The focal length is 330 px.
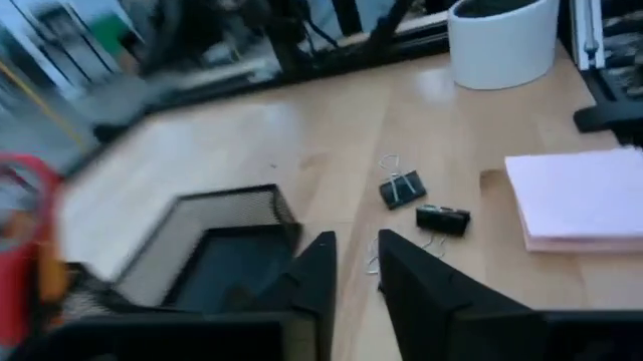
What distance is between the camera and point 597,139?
0.236m

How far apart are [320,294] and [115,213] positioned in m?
0.447

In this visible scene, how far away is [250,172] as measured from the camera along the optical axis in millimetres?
374

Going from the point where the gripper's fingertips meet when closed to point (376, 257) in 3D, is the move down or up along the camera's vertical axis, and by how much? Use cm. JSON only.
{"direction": "down", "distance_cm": 3.2}

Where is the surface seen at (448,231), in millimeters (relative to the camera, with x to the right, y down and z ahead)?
(84, 32, 218)

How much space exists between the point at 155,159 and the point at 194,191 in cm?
16.7

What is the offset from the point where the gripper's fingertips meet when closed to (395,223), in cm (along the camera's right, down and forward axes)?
(4.3, 1.0, 13.4)

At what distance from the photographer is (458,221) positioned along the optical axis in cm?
21.1

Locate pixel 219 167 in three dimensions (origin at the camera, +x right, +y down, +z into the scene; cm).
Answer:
(-13.2, -2.1, 41.0)

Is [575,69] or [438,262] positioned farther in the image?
[575,69]

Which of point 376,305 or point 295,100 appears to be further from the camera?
point 295,100

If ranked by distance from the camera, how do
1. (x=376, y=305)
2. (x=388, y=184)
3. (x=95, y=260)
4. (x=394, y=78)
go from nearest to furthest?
(x=376, y=305), (x=388, y=184), (x=95, y=260), (x=394, y=78)

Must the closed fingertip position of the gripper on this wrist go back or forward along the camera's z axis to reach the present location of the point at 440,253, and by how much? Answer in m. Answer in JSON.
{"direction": "forward", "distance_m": 0.101}

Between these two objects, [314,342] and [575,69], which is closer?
[314,342]

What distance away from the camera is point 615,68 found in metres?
0.290

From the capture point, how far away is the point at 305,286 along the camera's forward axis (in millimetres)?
67

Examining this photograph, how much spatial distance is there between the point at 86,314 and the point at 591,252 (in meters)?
0.275

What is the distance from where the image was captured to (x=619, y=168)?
0.655 feet

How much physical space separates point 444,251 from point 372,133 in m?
0.170

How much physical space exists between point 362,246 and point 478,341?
0.190m

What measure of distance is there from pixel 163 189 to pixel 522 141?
15.95 inches

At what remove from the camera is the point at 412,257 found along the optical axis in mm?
82

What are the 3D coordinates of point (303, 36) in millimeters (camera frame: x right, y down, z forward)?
(-32, -234, 513)

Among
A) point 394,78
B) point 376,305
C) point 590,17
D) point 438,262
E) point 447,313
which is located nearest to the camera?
point 447,313

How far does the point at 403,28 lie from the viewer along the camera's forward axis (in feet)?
1.588

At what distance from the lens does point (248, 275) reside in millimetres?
251

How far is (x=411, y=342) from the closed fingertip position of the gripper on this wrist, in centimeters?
3.9
